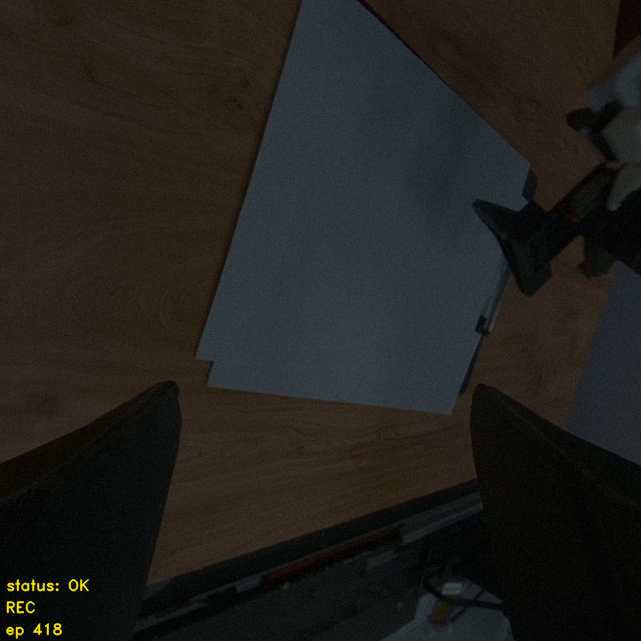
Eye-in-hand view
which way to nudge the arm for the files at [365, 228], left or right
right
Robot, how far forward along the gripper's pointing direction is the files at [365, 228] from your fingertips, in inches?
8.3 inches
